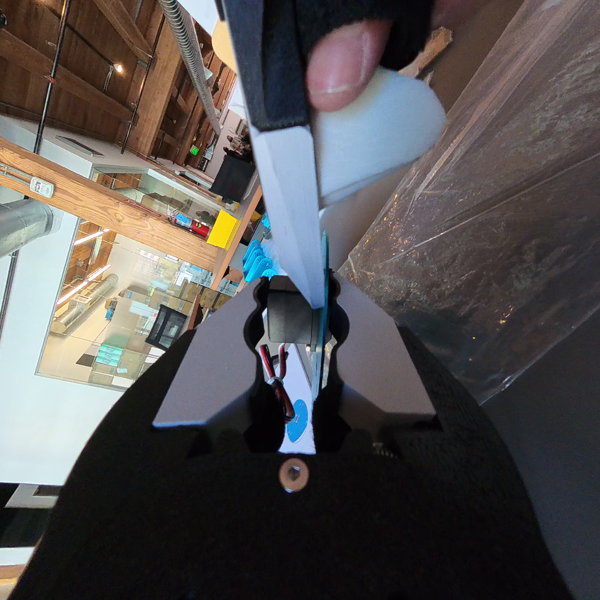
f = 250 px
<question>the depth at the small black servo motor at 286,314?</question>
<answer>around 5.7in</answer>
<question>the depth at pixel 226,394?</question>
<answer>around 2.7in</answer>
<question>the depth at pixel 496,315?</question>
<answer>around 4.7in</answer>
<question>the depth at pixel 77,335?</question>
<answer>around 168.1in</answer>
<question>the depth at pixel 65,76?</question>
<answer>around 127.9in</answer>
<question>the depth at pixel 308,517?</question>
<answer>around 1.7in</answer>
<question>Of the two, pixel 437,367 and pixel 132,27, which is closest to the camera?</question>
<answer>pixel 437,367</answer>
